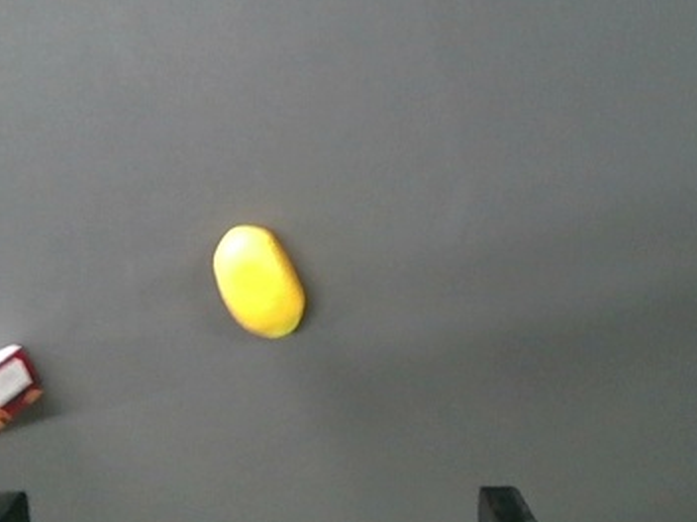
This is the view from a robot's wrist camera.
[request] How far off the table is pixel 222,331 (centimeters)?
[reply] 0.0 cm.
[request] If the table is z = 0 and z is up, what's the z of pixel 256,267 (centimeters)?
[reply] 3.9 cm.
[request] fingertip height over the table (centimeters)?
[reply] 40.7 cm.
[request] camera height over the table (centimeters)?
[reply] 55.6 cm.
